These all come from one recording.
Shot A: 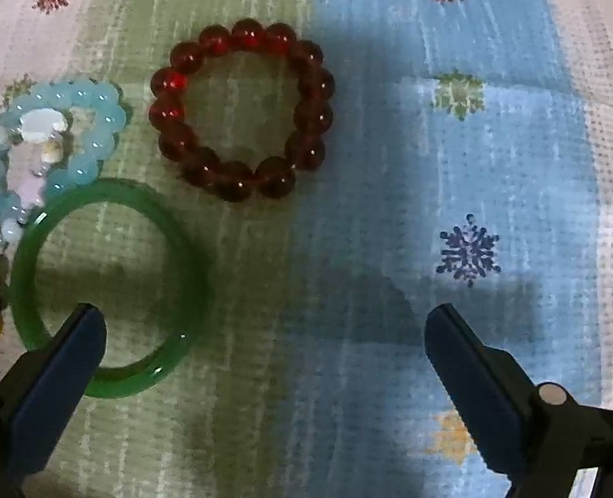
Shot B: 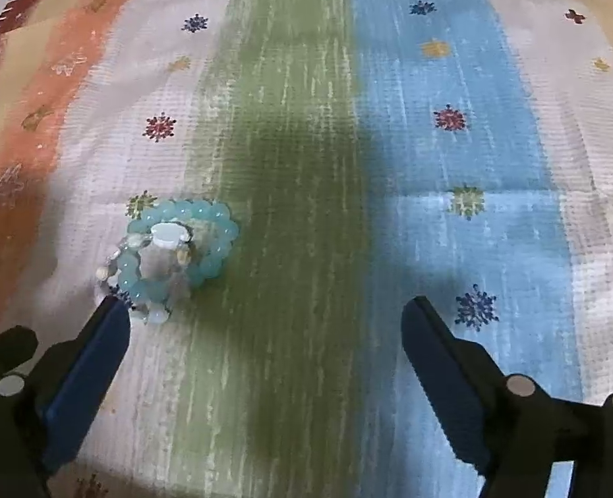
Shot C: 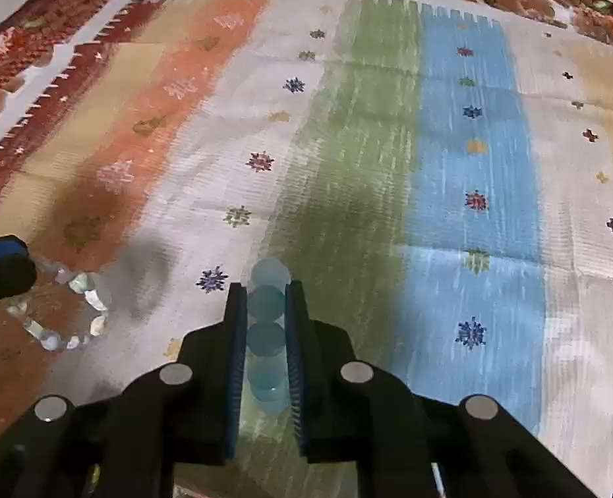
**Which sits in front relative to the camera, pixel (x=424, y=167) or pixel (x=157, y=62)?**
Pixel (x=424, y=167).

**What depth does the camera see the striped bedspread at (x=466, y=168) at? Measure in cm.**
34.0 centimetres.

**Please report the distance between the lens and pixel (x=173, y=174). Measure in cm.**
34.8 centimetres.

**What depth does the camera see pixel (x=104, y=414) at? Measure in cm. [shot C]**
7.0 centimetres.

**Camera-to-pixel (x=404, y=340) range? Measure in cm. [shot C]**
26.7 centimetres.

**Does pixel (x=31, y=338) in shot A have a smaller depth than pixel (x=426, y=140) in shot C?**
Yes.

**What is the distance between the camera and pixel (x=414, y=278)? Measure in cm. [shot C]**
29.0 centimetres.

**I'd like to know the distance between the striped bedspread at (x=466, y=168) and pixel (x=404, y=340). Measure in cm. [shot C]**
16.9 centimetres.

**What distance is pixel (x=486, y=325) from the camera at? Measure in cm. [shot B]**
18.7 centimetres.

